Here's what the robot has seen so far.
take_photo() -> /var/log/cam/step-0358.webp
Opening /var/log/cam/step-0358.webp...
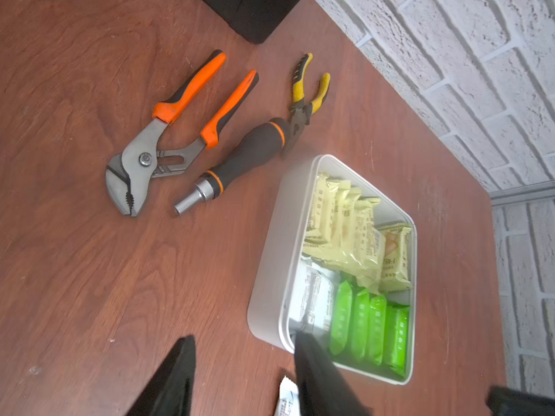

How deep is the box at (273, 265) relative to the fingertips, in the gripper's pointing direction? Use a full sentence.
Along the gripper's pointing direction, the box at (273, 265) lies ahead of the fingertips by 125 millimetres.

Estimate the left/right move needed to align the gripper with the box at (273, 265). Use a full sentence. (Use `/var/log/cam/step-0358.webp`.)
Measured left/right from the fingertips, the box at (273, 265) sits 24 millimetres to the right.

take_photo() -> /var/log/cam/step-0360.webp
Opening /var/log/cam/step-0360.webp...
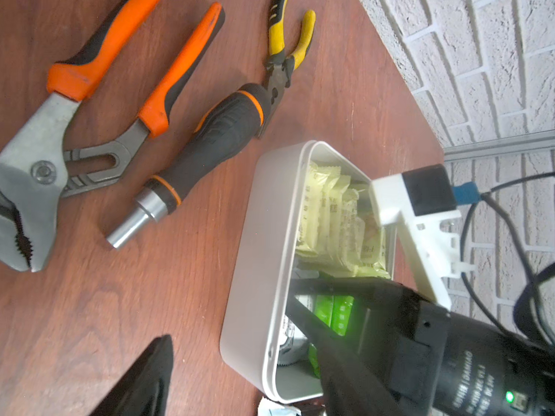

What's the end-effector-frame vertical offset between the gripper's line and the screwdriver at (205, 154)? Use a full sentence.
In gripper coordinates, the vertical delta from the gripper's pointing axis to the screwdriver at (205, 154) is 38 millimetres up.

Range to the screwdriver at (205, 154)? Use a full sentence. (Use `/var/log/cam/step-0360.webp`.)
Looking through the camera, the screwdriver at (205, 154) is about 167 millimetres away.

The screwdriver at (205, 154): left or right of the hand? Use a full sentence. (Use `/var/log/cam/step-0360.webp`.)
To grasp the screwdriver at (205, 154), the jaws have to slide left.

